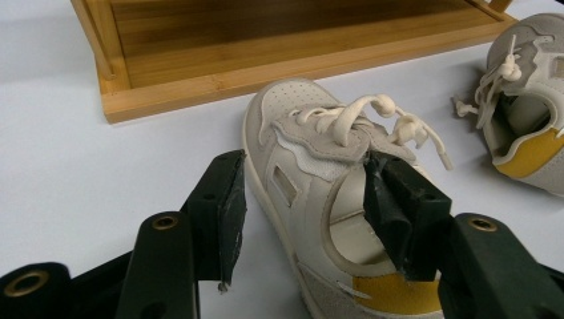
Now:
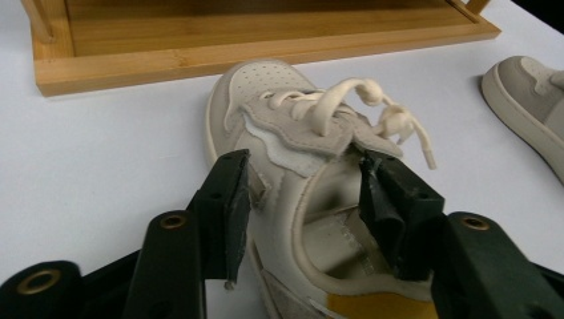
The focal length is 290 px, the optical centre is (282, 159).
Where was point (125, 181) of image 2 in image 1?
[178, 192]
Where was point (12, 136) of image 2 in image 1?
[88, 158]
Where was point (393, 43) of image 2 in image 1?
[414, 49]
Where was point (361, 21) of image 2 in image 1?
[381, 31]
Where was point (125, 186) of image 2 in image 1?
[179, 196]
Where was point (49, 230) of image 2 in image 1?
[122, 234]
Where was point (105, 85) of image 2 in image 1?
[154, 110]
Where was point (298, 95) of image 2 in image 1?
[322, 111]
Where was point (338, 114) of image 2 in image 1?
[357, 127]
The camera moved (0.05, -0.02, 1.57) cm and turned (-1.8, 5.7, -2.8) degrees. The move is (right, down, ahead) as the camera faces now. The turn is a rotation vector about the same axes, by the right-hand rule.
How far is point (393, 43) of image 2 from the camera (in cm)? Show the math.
In image 1: (414, 49)
Lens distortion: small
Without the rotation = (414, 49) rotated by (1.8, -5.7, 2.8) degrees = (387, 49)
Shift in x = 387 - 393 = -6 px, too small to triangulate
Depth by eye ≈ 27.6 cm
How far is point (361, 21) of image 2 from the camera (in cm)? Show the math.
In image 1: (381, 31)
Lens distortion: small
Without the rotation = (381, 31) rotated by (1.8, -5.7, 2.8) degrees = (357, 28)
Shift in y = 28 - 21 = 7 px, too small to triangulate
Depth by eye ≈ 29.4 cm
